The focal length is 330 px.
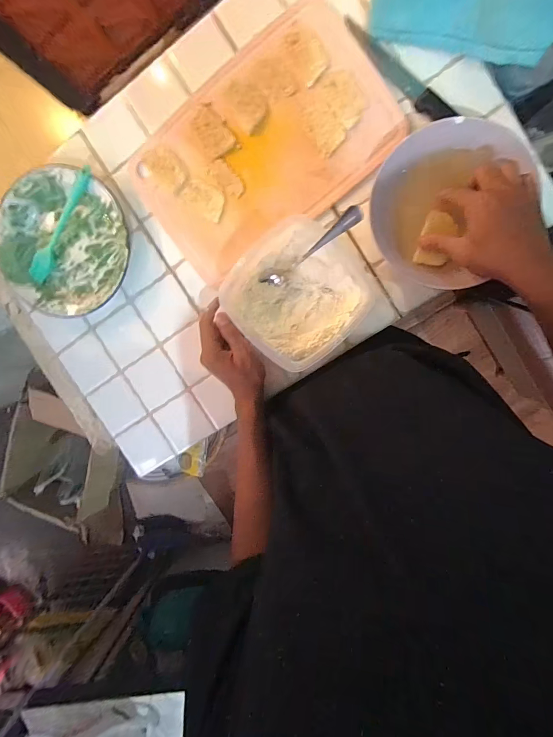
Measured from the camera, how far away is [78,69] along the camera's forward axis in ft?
3.817

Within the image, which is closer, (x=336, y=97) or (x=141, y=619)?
(x=336, y=97)

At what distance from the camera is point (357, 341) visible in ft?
1.617

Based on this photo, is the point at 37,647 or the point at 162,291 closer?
the point at 162,291

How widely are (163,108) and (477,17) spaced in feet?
1.338

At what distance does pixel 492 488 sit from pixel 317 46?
0.597 meters

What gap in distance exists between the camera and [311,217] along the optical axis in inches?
17.73

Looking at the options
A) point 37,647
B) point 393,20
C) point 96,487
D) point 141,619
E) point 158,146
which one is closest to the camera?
point 393,20

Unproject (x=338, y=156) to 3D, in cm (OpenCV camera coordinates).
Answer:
(8.5, -29.1, 43.4)

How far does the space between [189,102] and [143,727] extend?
1.284 meters

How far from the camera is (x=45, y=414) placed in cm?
96.3

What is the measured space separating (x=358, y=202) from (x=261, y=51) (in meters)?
0.238

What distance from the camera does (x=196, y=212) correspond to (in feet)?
1.545

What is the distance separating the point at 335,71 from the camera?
411 millimetres

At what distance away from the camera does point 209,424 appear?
54.3 centimetres

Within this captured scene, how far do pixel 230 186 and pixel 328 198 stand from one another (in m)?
0.140

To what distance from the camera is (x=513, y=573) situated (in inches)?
13.90

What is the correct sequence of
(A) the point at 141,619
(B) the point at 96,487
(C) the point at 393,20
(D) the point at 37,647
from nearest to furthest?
(C) the point at 393,20 < (B) the point at 96,487 < (A) the point at 141,619 < (D) the point at 37,647

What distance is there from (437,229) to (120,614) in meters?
1.473

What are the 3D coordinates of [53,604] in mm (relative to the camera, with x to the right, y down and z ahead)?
(-1043, 1098, 1608)

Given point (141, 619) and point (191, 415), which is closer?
point (191, 415)

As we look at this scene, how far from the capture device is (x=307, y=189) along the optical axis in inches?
17.83

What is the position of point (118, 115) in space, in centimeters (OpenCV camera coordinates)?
(-23.2, -37.5, 47.5)
